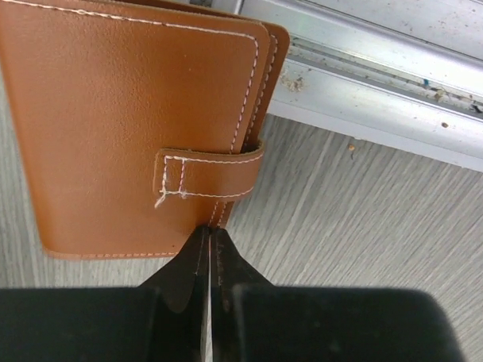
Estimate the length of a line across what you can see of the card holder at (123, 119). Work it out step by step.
Real span ≈ 7.9 cm
Edges: (15, 129), (260, 129)
Span in pixels = 260 - 15 = 245 px
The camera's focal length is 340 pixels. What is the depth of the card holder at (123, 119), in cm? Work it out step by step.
Distance from the camera = focal length · real span / span in pixels = 340 · 7.9 / 245 = 11.0 cm
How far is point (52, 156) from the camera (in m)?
0.112
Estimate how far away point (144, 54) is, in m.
0.096
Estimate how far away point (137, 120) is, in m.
0.106
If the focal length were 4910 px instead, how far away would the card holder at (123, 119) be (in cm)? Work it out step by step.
Distance from the camera = focal length · real span / span in pixels = 4910 · 7.9 / 245 = 158.3 cm
